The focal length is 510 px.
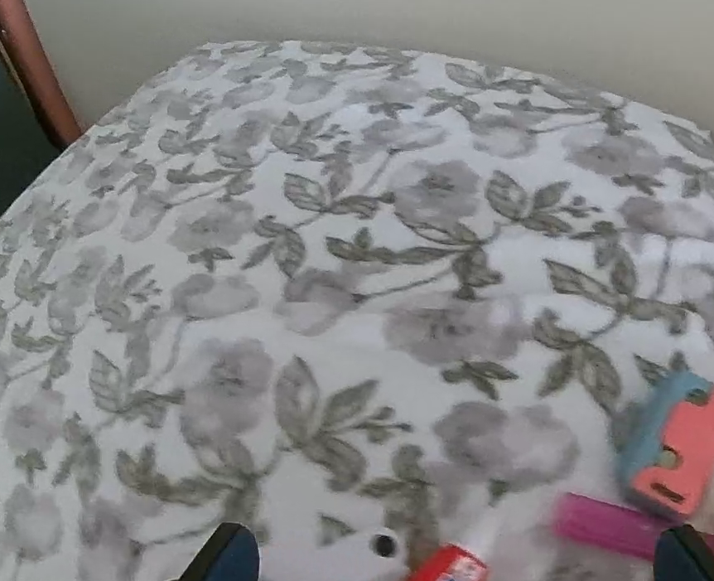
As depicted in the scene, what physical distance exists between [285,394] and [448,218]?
0.154 metres

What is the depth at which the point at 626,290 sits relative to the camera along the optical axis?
26.3cm

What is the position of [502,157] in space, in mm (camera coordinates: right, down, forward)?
(103, -102, 360)

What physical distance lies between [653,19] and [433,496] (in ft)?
1.397

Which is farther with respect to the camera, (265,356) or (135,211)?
(135,211)

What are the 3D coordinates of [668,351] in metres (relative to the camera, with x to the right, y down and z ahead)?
(0.165, 0.027, 0.234)

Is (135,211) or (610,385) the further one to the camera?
(135,211)

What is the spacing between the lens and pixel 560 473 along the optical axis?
0.691 ft

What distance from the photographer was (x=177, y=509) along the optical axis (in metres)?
0.244

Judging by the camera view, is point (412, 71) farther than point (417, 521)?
Yes

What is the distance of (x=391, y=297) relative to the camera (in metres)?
0.298

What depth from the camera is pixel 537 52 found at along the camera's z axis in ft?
1.465

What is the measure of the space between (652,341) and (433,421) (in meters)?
0.127

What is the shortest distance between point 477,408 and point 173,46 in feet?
2.780

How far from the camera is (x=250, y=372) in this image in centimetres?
28.7

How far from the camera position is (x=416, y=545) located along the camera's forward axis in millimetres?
207

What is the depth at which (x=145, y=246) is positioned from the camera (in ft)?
1.285
